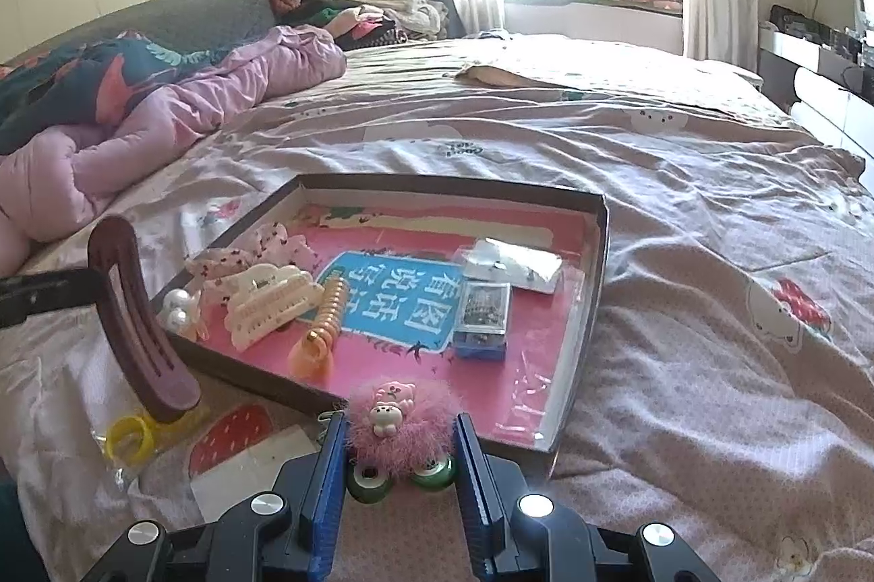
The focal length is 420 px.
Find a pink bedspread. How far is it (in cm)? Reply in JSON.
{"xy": [83, 175], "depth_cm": 61.6}
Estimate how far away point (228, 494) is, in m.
0.171
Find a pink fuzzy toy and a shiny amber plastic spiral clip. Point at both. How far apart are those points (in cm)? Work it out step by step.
Pink fuzzy toy: at (398, 422), depth ~ 10.9 cm
Shiny amber plastic spiral clip: at (311, 354), depth ~ 24.6 cm
Offset across the image ~ 5.3 cm
Depth offset = 24.6 - 10.9 = 13.7 cm
Distance = sqrt(offset across the image**2 + depth offset**2) = sqrt(5.3**2 + 13.7**2) = 14.7 cm
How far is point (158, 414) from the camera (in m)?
0.171
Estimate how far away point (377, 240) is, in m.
0.351
